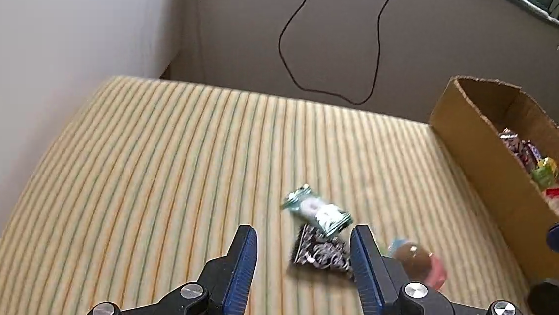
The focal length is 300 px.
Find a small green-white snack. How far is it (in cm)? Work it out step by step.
Position in the image: (302, 202)
Edge pixels: (289, 192), (344, 228)
Span in the image = sqrt((344 - 289)^2 + (228 - 192)^2) = 66 px
Physical span ≈ 4.7 cm
Distance = focal length * physical span / span in the image = 300 * 4.7 / 66 = 21.4 cm
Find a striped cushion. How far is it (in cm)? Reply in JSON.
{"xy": [143, 189], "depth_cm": 18.7}
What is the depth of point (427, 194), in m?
0.248
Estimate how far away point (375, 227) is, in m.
0.213
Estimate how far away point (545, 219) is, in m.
0.184
